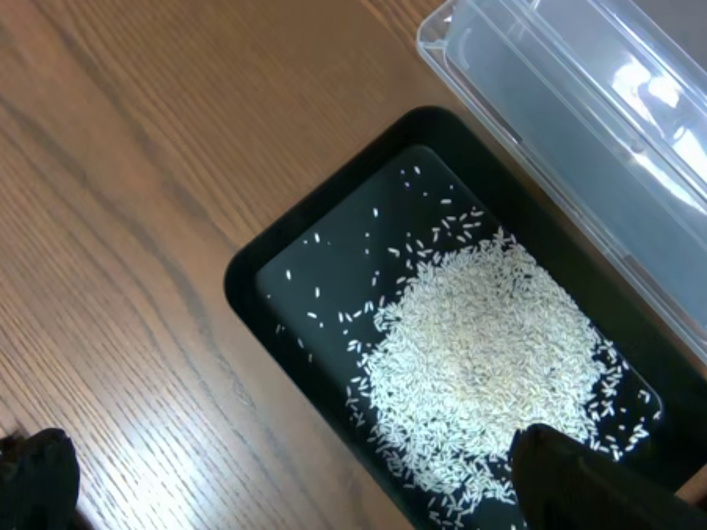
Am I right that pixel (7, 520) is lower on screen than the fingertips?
yes
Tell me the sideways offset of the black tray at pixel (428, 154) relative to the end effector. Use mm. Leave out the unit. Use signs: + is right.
+97
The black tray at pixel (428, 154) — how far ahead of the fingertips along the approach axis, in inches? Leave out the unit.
11.3
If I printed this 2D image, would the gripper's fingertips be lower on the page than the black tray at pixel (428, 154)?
yes
